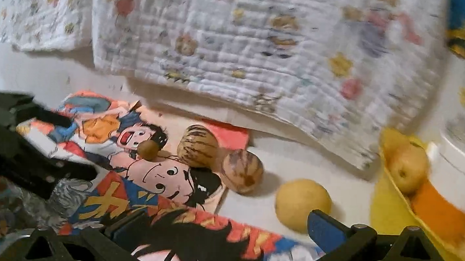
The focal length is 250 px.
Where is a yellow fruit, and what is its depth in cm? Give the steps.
Position in the image: (297, 198)
Edge pixels: (280, 221), (321, 185)
Span in the image = √((321 - 280)² + (221 - 185)²) = 55 px
True span ≈ 5.6 cm
Distance from the camera = focal length × true span / span in the image = 250 × 5.6 / 55 = 25.5 cm
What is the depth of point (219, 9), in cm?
25.8
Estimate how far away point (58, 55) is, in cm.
41.2
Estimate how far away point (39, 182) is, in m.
0.146
